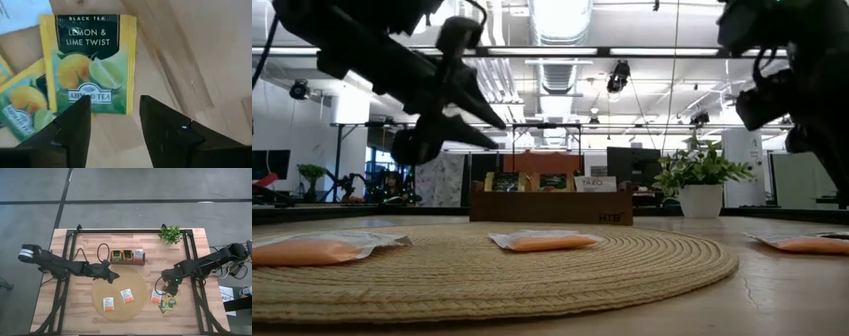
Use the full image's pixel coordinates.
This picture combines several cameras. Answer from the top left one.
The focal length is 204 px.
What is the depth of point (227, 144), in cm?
6.1
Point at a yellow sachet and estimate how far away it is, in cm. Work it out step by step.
Location: (88, 63)
Edge pixels: (45, 64), (134, 64)
Size in pixels = 134 - 45 = 89 px
Actual size ~ 6.3 cm
Depth = focal length * actual size / size in pixels = 204 * 6.3 / 89 = 14.4 cm
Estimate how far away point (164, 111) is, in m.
0.086
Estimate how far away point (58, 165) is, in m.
0.047
